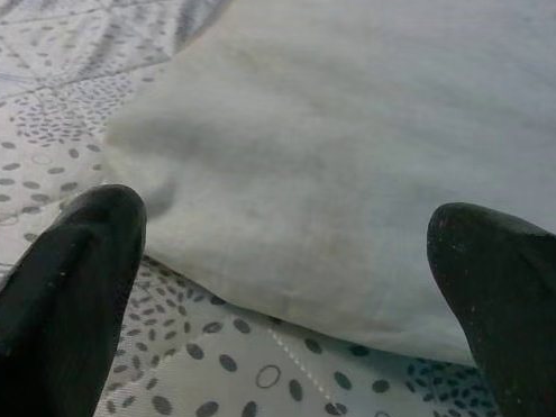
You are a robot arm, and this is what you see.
- depth from camera for point 395,64
1: 315 mm
2: 174 mm
- 2: 174 mm
- What distance is point 337,315 from the camera at?
1: 194 mm
2: 287 mm
3: 131 mm
- 1: 194 mm
- Estimate the true distance between point 228,335 and point 337,315.
1: 27 mm
2: 15 mm
3: 48 mm
4: 85 mm
- 3: 48 mm
- Estimate the distance from the camera to point 539,334.
1: 135 mm
2: 69 mm
- 2: 69 mm
- hey which is further back, point 485,354 or point 228,335
1: point 228,335
2: point 485,354
- 1: point 228,335
- Is it point 122,211 or point 440,68 that's farther from the camera?
1: point 122,211
2: point 440,68
- 2: point 440,68
